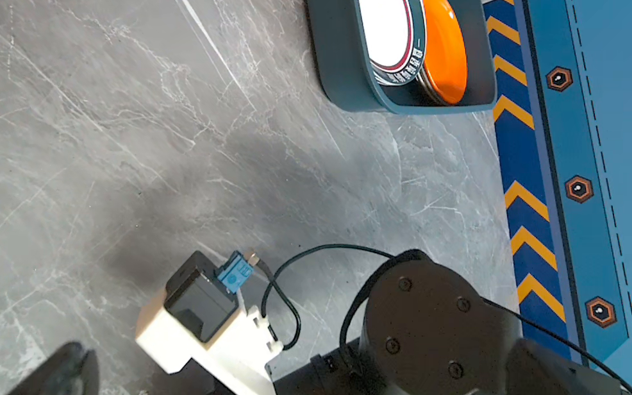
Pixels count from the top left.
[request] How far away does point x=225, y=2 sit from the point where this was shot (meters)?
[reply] 0.343 m
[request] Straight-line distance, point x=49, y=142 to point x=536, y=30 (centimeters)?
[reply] 90.2 cm
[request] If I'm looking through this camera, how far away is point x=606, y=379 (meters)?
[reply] 0.249 m
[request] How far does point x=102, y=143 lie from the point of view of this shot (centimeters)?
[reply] 26.4 cm
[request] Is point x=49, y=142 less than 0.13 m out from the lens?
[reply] no
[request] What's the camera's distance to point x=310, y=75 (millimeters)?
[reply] 421 mm
